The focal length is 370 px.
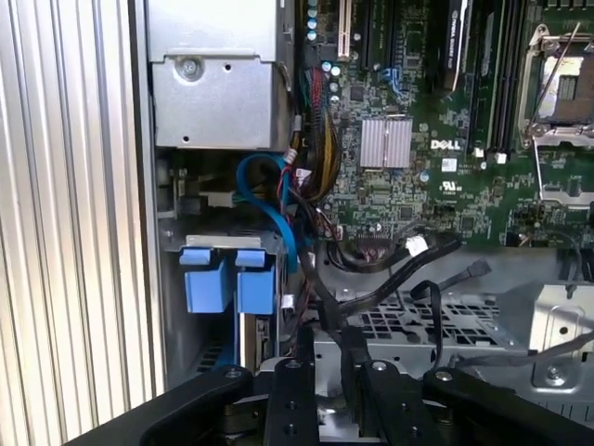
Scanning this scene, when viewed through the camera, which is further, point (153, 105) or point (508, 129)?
point (508, 129)

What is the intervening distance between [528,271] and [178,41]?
0.362 meters

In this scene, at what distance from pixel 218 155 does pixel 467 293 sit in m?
0.274

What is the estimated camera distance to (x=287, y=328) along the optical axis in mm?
271

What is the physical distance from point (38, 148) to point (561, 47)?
493mm

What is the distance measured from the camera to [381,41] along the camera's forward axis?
311mm

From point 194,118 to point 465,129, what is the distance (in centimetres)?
24.2

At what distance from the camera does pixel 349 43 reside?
0.993ft

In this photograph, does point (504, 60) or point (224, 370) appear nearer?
point (224, 370)

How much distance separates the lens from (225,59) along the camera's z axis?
18.6cm

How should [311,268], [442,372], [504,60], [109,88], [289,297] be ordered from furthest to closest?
[109,88] → [504,60] → [289,297] → [311,268] → [442,372]

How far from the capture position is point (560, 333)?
0.272m

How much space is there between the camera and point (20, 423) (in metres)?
0.430

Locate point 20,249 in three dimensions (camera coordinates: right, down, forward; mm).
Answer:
(-297, 23, 389)

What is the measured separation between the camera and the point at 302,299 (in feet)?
0.980

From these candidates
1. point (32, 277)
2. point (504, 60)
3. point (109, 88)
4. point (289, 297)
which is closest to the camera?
point (289, 297)

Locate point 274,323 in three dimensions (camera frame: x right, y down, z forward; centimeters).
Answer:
(-1.5, 6.1, 23.4)

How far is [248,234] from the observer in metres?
0.221

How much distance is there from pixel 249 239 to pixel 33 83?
309 millimetres

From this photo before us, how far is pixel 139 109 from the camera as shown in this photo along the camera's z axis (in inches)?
7.41

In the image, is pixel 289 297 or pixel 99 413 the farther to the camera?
pixel 99 413

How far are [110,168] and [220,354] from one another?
0.217m

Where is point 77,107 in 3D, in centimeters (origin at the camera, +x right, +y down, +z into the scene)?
(-21.8, -11.9, 35.9)
